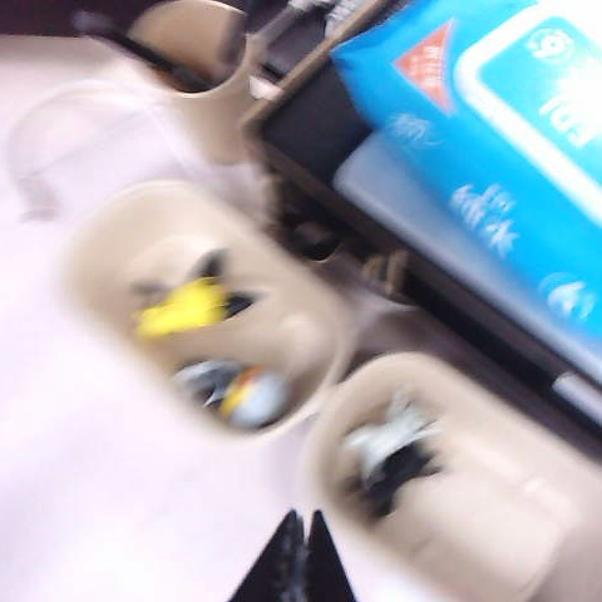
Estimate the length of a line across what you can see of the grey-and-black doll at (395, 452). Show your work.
Actual size ≈ 6.5 cm
Endpoints: (351, 486), (434, 424)
Apparent size = √((434 − 351)² + (486 − 424)²) = 104 px
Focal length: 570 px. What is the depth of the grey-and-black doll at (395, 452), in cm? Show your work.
Depth = focal length × actual size / apparent size = 570 × 6.5 / 104 = 35.6 cm
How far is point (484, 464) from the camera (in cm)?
36.7
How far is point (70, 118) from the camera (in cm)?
44.7
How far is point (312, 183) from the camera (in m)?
0.307
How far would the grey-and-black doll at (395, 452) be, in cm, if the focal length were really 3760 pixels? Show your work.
Depth = focal length × actual size / apparent size = 3760 × 6.5 / 104 = 235.0 cm
